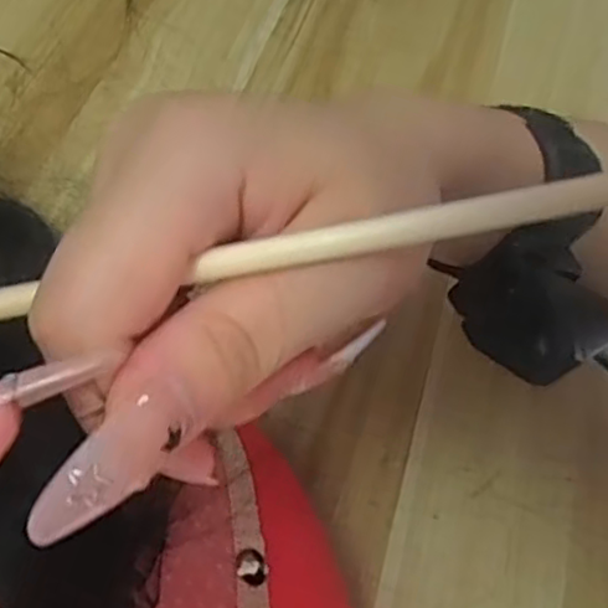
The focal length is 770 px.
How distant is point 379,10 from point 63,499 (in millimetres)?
442

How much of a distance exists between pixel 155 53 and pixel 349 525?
0.288 m

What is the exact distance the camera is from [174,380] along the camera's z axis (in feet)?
0.429

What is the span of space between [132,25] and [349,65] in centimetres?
14.0

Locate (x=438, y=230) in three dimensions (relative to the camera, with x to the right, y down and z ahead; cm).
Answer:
(2.4, -1.3, 13.9)

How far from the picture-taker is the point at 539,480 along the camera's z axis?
1.147 ft

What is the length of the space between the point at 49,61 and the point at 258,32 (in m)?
0.131

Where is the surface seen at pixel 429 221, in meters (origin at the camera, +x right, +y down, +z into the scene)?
(0.022, -0.015, 0.138)

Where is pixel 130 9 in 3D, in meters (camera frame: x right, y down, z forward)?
(-0.112, -0.190, 0.471)

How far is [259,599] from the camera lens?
0.708 ft

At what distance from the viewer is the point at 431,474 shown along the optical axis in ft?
1.131

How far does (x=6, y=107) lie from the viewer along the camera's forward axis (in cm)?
41.6

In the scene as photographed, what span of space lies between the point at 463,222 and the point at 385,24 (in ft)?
1.278

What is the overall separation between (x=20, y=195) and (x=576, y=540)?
296 millimetres

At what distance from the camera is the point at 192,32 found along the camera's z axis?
0.459 m

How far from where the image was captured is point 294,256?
0.463 ft

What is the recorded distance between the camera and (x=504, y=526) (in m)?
0.342

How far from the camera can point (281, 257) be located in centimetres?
14.2
